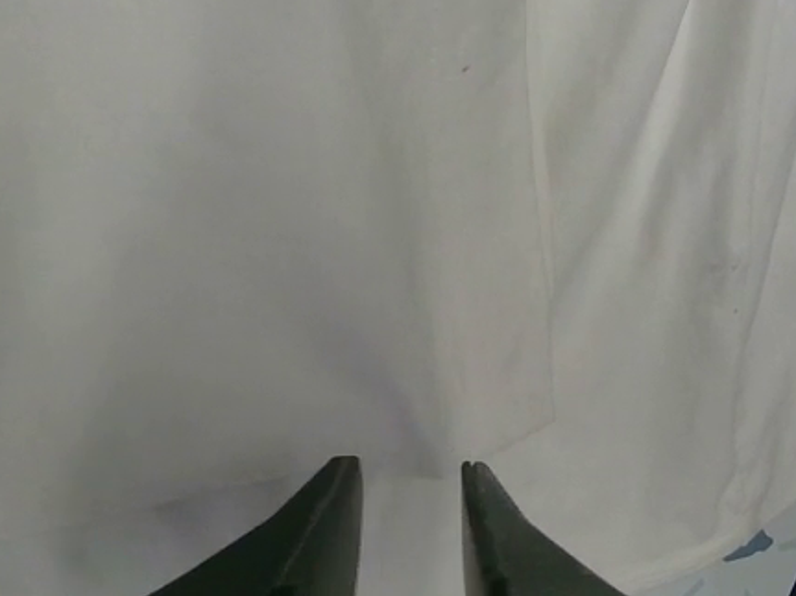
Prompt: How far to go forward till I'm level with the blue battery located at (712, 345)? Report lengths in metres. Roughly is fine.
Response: No blue battery in view

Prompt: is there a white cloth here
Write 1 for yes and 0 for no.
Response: 1

